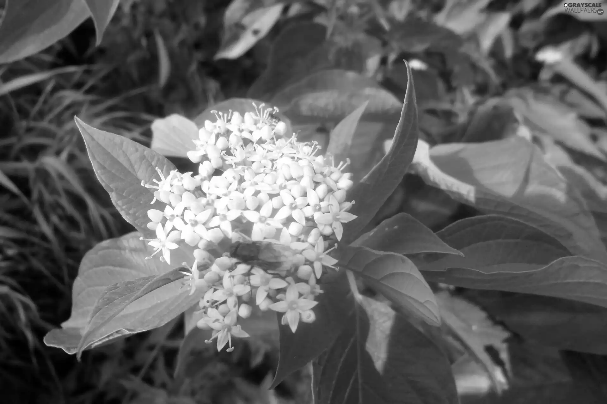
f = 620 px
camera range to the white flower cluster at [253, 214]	6 inches
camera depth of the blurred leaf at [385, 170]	6 inches
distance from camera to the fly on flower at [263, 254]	6 inches
